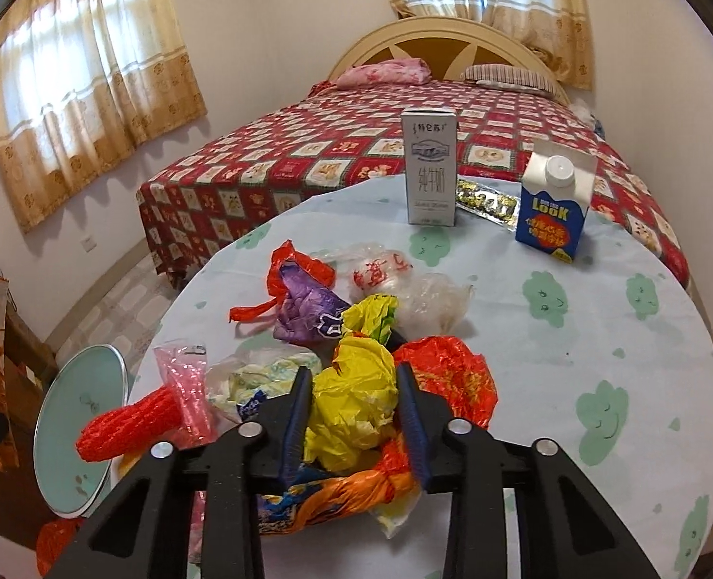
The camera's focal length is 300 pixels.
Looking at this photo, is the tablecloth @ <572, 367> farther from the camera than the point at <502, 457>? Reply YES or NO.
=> YES
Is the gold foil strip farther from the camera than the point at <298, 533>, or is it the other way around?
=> gold foil strip
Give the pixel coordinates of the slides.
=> not in this picture
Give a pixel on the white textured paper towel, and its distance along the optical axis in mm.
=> can't see any white textured paper towel
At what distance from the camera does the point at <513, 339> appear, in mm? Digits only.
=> 205
